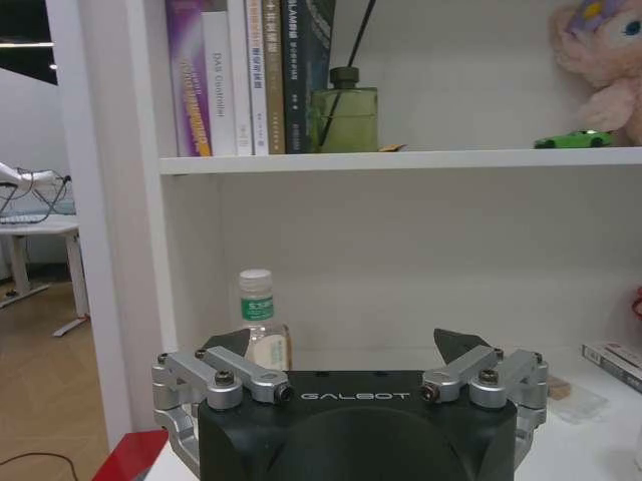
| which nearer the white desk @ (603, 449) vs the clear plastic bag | white desk |
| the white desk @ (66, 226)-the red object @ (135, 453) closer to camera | red object |
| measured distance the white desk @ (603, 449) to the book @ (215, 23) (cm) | 68 |
